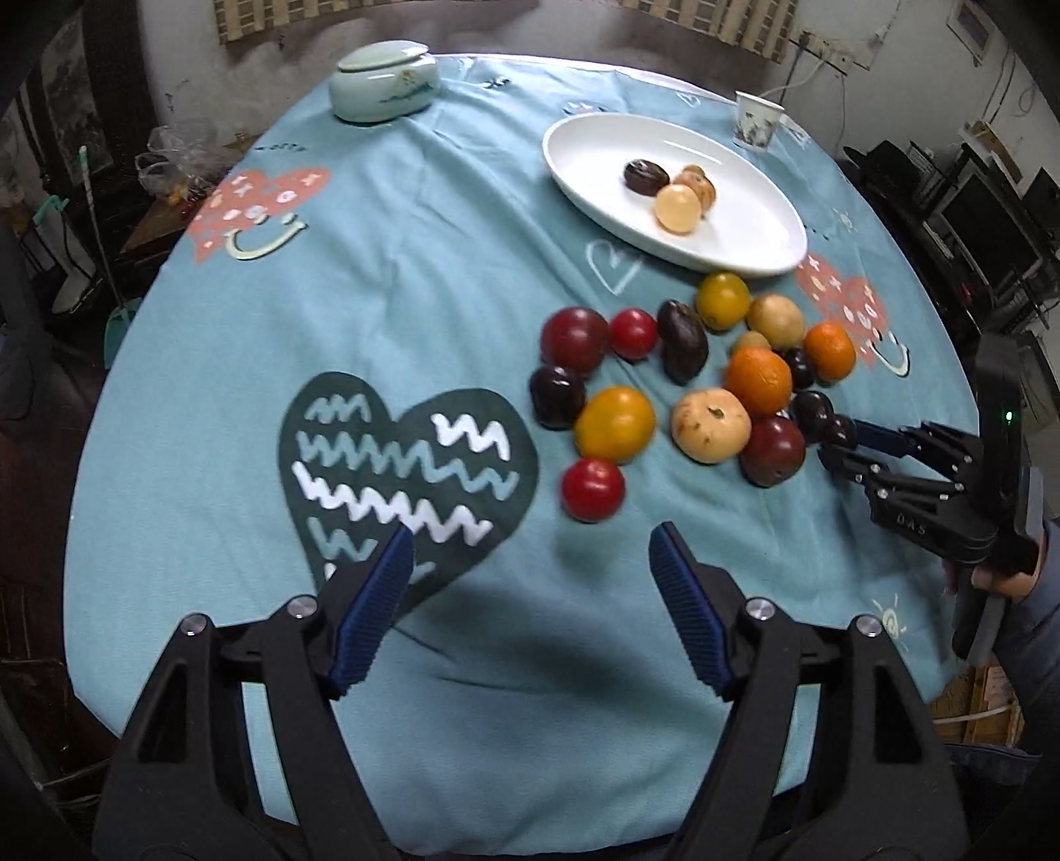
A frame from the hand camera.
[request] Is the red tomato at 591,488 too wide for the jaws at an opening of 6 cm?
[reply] no
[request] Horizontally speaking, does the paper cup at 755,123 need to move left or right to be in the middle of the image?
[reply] left
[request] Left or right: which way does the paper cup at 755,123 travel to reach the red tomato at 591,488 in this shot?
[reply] left
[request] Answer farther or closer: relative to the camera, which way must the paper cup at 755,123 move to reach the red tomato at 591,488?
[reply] closer
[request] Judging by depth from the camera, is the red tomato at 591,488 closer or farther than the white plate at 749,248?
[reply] closer
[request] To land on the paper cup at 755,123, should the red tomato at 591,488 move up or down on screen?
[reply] up
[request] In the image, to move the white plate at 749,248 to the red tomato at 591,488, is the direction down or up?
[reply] down
